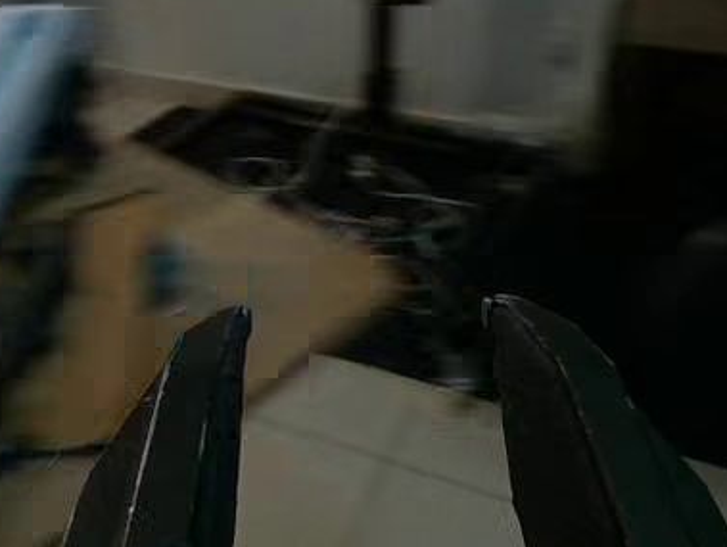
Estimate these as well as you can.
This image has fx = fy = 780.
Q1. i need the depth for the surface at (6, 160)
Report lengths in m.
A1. Its depth is about 0.402 meters.

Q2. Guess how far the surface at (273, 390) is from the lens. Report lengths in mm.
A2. Roughly 332 millimeters.

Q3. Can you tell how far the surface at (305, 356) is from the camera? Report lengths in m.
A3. Maybe 0.344 meters.

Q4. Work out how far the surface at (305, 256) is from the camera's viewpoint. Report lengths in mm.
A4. It's 409 millimeters away.

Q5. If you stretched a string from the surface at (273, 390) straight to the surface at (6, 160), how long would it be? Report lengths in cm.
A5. Estimated: 20.1 centimeters.

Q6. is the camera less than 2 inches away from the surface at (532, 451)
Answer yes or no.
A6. no

